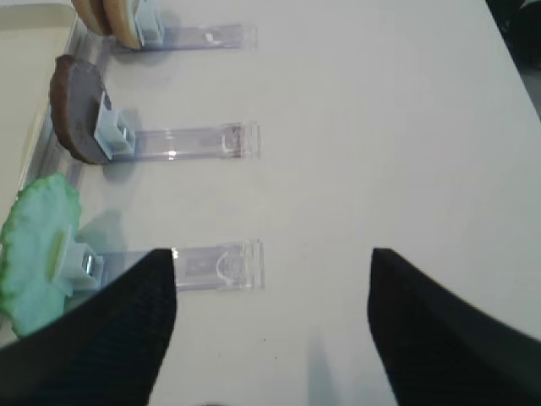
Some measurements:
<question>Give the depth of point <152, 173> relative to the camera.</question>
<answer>Its depth is about 38.1 cm.</answer>
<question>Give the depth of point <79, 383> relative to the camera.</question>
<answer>Its depth is about 6.4 cm.</answer>
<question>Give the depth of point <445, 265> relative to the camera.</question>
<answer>Its depth is about 33.0 cm.</answer>
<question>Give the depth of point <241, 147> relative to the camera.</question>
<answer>Its depth is about 39.4 cm.</answer>
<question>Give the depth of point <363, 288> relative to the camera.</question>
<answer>Its depth is about 32.1 cm.</answer>
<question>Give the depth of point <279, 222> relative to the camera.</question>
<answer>Its depth is about 35.2 cm.</answer>
